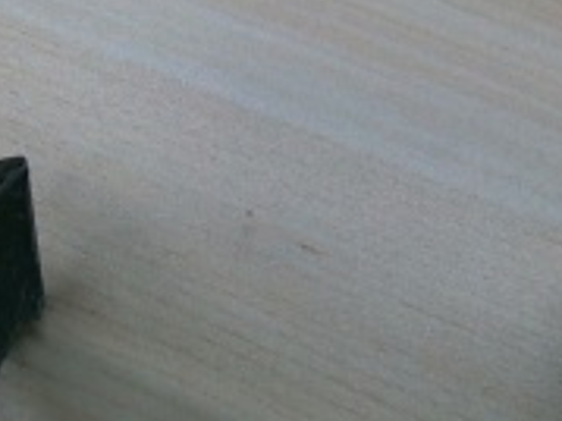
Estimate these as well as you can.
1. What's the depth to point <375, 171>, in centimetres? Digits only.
11
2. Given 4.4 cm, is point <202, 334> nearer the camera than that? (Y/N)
N
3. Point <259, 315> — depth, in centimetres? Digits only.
10
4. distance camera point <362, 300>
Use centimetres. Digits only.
10
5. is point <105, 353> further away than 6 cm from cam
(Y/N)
Y
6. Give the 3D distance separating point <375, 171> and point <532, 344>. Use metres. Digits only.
0.03
